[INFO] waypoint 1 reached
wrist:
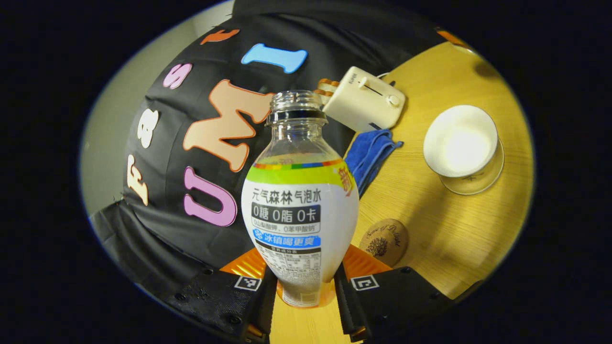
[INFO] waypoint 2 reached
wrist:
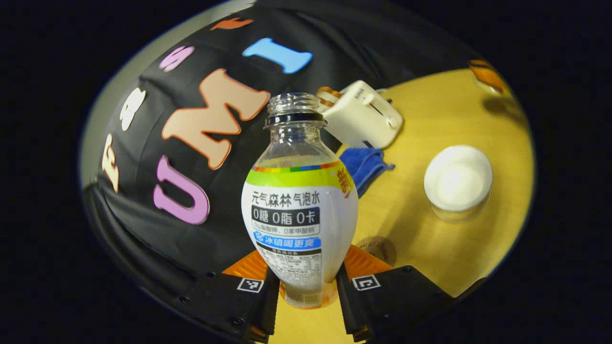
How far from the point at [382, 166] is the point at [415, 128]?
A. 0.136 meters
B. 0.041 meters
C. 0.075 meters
A
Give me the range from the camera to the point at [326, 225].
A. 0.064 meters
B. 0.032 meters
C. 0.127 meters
A
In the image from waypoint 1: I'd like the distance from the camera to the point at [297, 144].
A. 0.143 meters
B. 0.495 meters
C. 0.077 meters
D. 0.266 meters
C
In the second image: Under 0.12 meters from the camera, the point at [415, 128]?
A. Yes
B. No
B
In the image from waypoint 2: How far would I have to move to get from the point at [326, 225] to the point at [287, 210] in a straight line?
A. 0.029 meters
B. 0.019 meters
B
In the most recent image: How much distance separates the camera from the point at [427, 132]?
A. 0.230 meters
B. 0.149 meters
A
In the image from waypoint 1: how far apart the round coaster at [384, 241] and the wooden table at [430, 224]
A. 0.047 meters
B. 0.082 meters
B
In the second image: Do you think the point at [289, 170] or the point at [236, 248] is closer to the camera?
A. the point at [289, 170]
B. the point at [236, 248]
A
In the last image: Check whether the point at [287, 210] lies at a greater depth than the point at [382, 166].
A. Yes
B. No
B
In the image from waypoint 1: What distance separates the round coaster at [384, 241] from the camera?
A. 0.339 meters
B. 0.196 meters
B
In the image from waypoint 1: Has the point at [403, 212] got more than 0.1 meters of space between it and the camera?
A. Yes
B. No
A
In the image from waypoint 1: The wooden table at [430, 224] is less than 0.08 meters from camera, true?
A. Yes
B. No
B
